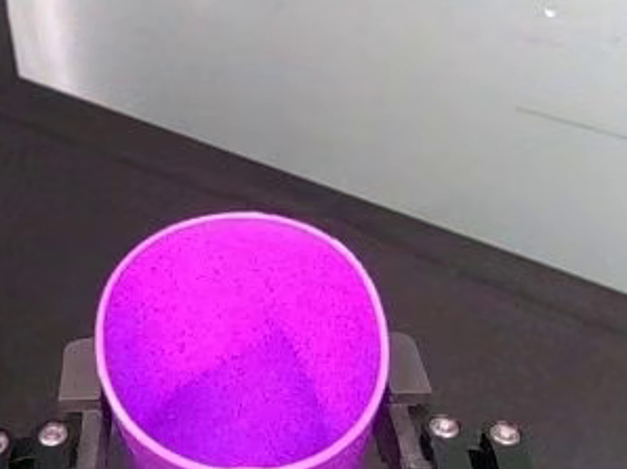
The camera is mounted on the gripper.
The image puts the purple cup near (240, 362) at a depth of 21 centimeters.
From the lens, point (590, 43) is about 69 centimeters away.
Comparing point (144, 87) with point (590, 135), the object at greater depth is point (144, 87).
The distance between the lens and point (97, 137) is 59 centimeters.
